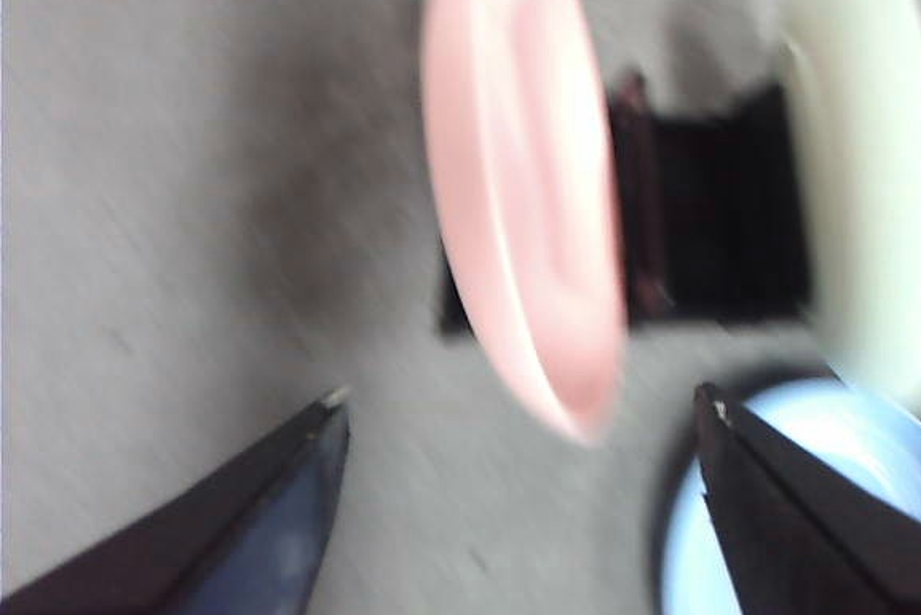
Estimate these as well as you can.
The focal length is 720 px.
Input: For a student exercise: find the displacement, in the gripper frame, from the fingertips to the blue plate @ column 897, row 462. Measure in cm. No need to be exact. Format: JSON Use signs: + is right and up and forward.
Output: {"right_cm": 20, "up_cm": -18, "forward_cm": 22}
Input: which way to nudge the arm for the green plate @ column 870, row 157, left or right
Format: JSON
Output: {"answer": "right"}
Input: Is the green plate @ column 870, row 157 still farther away than 6 cm along the line the tool tip is pointing? Format: JSON
Output: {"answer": true}
